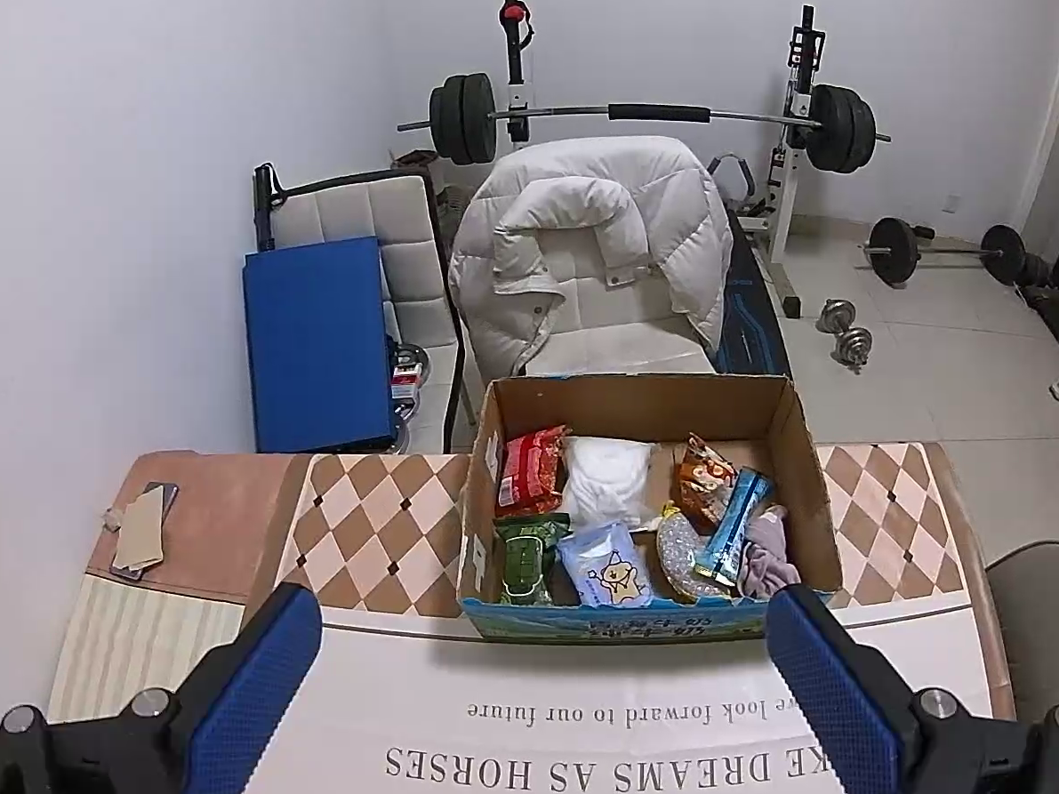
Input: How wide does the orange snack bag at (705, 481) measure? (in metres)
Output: Best guess: 0.064 metres.
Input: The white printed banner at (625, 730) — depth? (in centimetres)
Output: The camera is 44.9 centimetres from the white printed banner at (625, 730).
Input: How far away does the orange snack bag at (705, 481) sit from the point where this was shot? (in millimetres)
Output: 546 millimetres from the camera.
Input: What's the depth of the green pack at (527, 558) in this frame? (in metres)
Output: Maybe 0.510 metres.
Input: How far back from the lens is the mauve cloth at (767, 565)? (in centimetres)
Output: Looks like 48.4 centimetres.
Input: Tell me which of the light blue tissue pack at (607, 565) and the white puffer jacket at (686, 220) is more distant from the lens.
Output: The white puffer jacket, it's more distant.
